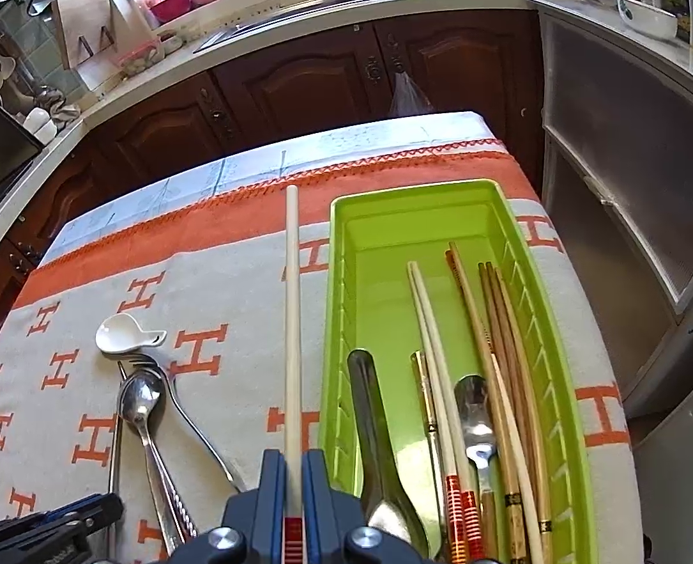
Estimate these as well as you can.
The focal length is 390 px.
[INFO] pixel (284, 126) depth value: 88.0 centimeters.
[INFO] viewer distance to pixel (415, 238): 28.9 centimeters.
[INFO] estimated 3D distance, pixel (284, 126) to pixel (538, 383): 84.9 centimeters.
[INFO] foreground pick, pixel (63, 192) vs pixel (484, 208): Pixel (484, 208).
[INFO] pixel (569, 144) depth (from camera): 71.6 centimeters.
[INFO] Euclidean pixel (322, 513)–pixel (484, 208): 24.1 centimeters.
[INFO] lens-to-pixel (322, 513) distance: 8.0 centimeters.
